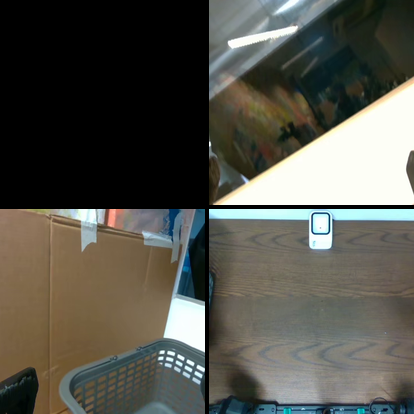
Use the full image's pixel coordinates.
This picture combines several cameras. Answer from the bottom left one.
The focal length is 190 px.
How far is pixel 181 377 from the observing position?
586 millimetres

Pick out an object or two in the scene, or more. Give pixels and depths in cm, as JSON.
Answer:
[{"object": "tall cardboard panel", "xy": [77, 306], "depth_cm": 54.1}]

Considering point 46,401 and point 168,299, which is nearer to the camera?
point 46,401

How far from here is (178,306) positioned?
861mm

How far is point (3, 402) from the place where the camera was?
73mm

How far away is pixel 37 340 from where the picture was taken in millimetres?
497

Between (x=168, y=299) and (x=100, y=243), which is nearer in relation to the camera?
(x=100, y=243)

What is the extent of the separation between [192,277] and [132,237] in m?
0.40

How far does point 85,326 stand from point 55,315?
111 mm

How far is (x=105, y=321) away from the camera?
24.73 inches

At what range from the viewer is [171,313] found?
35.06 inches

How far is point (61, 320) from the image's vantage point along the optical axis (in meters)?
0.52

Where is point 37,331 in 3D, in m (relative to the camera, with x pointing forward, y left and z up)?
(0.488, 0.165, -0.052)

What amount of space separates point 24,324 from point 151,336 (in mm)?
570

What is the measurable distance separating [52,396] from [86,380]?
21.9 centimetres

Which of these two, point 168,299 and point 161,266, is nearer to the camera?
point 161,266

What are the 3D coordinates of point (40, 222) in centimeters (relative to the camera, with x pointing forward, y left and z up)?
(41.4, 13.4, 19.4)

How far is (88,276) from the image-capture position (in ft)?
1.74
